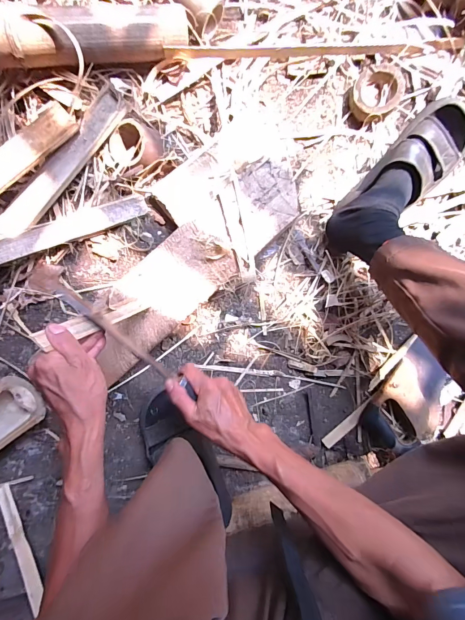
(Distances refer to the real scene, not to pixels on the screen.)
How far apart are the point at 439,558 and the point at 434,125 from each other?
1.846 feet

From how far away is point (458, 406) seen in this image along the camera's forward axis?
0.628 m

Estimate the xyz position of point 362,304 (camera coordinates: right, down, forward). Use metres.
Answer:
(0.239, -0.010, 0.617)

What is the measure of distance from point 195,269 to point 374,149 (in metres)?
0.406

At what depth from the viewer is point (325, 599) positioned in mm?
336

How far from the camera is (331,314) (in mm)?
623

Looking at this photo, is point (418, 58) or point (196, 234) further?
point (418, 58)

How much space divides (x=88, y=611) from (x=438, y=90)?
84.5cm

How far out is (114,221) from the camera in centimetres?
58.3

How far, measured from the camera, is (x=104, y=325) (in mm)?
431

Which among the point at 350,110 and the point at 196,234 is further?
the point at 350,110

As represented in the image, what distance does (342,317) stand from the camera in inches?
24.46

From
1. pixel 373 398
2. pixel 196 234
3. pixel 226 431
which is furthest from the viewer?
pixel 373 398

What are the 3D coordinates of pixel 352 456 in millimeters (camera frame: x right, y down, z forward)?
(228, 278, 639)

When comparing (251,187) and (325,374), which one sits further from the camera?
(325,374)

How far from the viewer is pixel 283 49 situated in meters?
0.609

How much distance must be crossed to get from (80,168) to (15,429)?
0.453m

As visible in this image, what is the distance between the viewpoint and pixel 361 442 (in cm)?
62.7

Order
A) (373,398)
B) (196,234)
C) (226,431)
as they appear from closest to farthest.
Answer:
(226,431) < (196,234) < (373,398)

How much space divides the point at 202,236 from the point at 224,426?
301mm

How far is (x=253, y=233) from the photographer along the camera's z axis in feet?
1.834

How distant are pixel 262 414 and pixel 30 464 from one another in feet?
1.366

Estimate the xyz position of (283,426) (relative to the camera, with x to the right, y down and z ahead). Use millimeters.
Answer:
(95, 215, 619)
